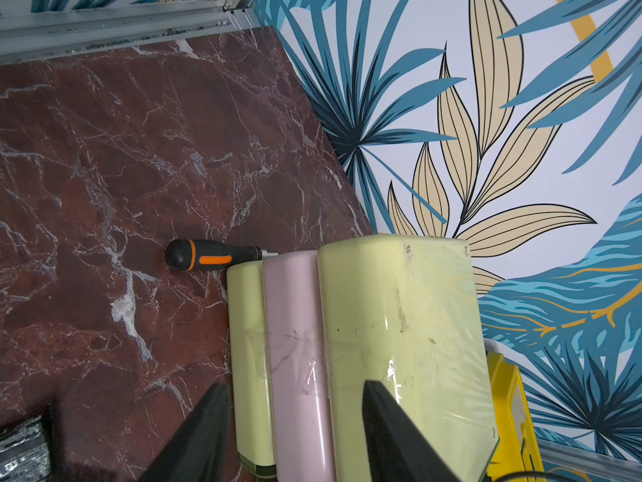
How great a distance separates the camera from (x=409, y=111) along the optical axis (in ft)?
1.557

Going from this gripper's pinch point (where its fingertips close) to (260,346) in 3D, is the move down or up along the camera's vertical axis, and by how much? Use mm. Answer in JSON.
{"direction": "down", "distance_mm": 53}

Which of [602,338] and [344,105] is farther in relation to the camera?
[602,338]

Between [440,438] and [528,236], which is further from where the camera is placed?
[528,236]

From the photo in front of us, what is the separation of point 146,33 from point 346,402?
44.4cm

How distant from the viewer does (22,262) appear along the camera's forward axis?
0.202 metres

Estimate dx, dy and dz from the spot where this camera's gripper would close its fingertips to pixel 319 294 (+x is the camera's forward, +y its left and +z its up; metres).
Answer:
(0.137, -0.007, 0.007)

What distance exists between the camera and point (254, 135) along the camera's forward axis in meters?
0.414

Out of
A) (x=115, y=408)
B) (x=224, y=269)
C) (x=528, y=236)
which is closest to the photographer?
(x=115, y=408)

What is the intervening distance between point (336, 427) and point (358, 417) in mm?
27

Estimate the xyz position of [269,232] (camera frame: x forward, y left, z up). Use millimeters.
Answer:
(404, 80, 12)

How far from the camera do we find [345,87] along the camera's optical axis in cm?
49.5

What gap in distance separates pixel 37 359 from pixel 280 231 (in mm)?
299

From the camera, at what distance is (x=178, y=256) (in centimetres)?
27.0

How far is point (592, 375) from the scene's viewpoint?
612mm

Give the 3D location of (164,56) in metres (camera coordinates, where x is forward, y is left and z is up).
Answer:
(0.325, 0.200, 0.221)

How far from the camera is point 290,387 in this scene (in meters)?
0.237

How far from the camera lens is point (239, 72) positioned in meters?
0.413

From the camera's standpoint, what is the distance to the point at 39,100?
0.226 meters

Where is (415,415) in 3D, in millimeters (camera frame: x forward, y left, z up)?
(183, -60, -107)

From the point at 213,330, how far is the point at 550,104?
52.7 centimetres

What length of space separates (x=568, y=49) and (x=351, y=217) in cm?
36.5

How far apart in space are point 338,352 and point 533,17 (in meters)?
0.445

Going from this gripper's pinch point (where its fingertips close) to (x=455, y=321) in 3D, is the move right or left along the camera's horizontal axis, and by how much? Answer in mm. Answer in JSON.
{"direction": "right", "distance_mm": 125}

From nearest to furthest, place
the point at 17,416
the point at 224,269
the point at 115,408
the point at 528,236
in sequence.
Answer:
the point at 17,416
the point at 115,408
the point at 224,269
the point at 528,236

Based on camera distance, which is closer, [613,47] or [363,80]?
[613,47]

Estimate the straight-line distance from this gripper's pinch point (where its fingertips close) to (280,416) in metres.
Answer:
0.184
